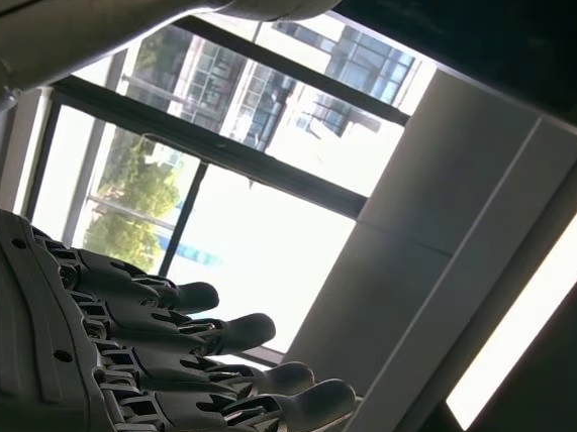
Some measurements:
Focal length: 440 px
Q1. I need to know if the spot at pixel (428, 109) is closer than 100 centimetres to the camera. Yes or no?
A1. no

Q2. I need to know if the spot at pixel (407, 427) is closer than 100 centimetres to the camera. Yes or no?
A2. no

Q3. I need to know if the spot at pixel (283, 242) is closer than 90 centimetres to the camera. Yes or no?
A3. no

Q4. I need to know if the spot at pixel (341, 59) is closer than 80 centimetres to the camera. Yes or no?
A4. no

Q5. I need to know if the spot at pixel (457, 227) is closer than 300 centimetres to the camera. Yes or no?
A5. yes

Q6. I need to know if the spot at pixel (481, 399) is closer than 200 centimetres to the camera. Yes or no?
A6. yes

